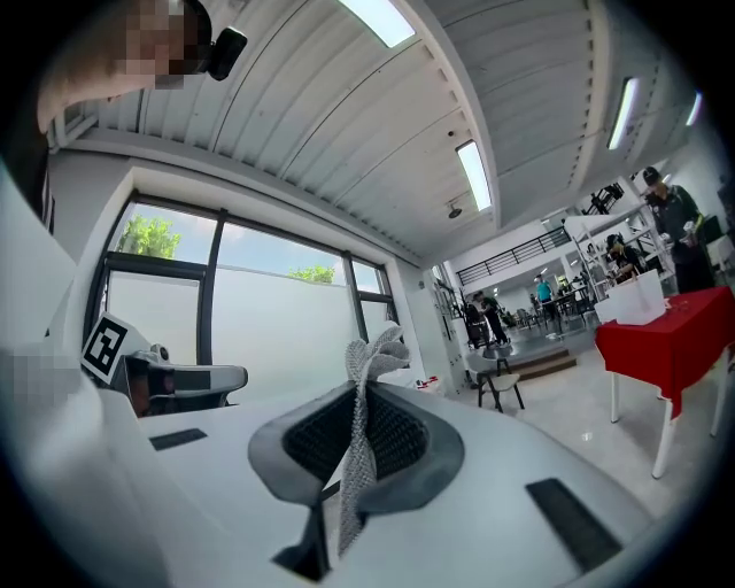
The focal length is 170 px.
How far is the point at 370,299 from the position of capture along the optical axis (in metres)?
2.607

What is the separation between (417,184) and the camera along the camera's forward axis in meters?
1.895

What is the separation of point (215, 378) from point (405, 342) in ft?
9.191

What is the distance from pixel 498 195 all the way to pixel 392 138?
70.02 inches

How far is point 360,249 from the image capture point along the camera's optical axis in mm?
2580

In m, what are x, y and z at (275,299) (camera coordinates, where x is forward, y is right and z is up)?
(1.579, -0.856, -0.014)

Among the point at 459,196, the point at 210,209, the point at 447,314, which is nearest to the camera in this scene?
the point at 210,209

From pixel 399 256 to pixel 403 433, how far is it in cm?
336.2

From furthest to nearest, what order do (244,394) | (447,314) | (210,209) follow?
(447,314) > (210,209) > (244,394)

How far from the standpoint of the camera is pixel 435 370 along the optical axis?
7.733 feet

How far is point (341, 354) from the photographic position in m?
1.953

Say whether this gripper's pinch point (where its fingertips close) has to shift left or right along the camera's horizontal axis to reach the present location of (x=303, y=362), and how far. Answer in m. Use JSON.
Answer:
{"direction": "left", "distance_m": 0.575}

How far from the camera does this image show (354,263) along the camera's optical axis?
272.3 cm

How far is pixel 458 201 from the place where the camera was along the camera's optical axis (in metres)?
2.253

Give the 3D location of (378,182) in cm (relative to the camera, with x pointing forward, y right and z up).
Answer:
(179.2, 17.3, 134.2)

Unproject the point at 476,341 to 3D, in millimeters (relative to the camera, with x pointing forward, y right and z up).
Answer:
(3417, 2506, -979)

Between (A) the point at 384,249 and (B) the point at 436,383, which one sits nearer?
(B) the point at 436,383

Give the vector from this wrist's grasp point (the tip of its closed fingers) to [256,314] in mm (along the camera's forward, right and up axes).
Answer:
(1295, -942, -92)

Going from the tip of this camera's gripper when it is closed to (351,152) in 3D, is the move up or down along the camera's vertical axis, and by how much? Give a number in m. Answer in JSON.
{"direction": "up", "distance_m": 1.462}

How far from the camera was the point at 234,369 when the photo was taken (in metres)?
0.153

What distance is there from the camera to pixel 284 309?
5.323 ft

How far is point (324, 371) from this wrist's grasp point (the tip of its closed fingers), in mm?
1814

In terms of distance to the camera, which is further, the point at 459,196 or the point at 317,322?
the point at 459,196

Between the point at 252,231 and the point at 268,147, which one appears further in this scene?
the point at 252,231

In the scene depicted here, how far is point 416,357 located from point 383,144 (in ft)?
9.143

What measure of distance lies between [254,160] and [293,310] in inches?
60.18

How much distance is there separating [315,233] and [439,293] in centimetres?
224.0
